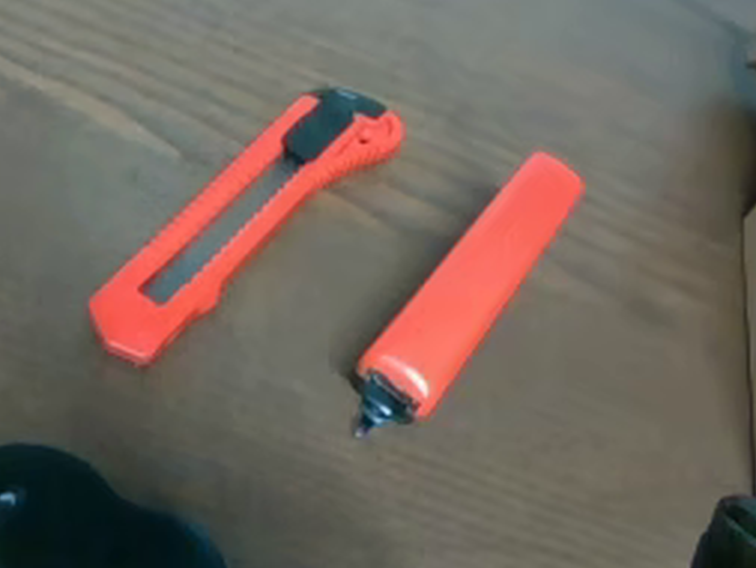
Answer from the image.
Input: I'd like to know the width of the red marker @ (422, 348). Use m. Round it.
Output: 0.02m
Input: Work out how far the red cutter @ (336, 130) is from the camera's viewpoint. Use m. Round it.
Output: 0.33m
Input: Find the depth of the red marker @ (422, 348). Use m. Round it.
Output: 0.26m
